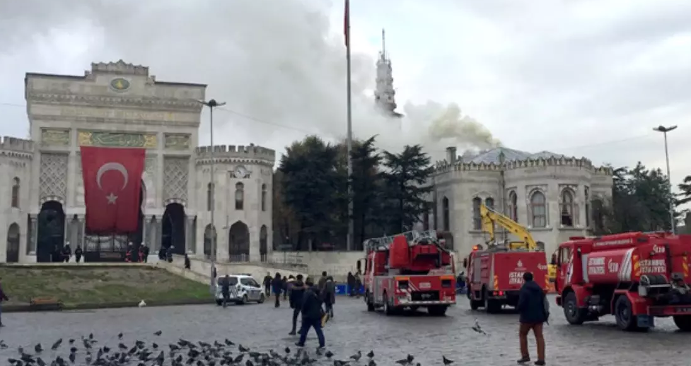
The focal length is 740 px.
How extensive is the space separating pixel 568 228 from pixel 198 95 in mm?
28726

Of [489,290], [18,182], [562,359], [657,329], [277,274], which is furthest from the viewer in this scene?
[18,182]

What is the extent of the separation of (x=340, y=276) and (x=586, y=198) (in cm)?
1920

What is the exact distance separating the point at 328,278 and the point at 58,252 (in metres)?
31.9

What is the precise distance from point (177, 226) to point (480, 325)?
38736 mm

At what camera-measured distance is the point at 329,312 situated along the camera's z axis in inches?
946

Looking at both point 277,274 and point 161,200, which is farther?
point 161,200

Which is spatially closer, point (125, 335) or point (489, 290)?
point (125, 335)

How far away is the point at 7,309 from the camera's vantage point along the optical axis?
3076cm

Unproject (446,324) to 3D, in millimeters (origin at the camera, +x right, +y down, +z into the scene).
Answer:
(2899, 4065, 21416)

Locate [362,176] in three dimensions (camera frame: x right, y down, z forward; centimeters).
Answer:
(118, -47, 5253)

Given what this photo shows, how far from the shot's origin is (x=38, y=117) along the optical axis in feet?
169

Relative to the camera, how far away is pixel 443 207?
58.3 meters

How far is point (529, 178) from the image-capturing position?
5425 cm

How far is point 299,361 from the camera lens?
12157 millimetres

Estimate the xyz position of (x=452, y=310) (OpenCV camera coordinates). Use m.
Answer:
(4.13, 4.91, 28.69)

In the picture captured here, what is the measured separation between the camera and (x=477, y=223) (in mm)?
55963

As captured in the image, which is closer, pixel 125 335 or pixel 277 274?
pixel 125 335

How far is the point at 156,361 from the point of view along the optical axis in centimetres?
1167

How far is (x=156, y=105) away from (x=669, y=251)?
42488 mm

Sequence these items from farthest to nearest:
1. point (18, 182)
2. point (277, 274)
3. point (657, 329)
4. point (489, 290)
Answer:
point (18, 182) → point (277, 274) → point (489, 290) → point (657, 329)

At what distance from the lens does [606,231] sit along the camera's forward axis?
54.0 m

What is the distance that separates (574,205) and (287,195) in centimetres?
2067
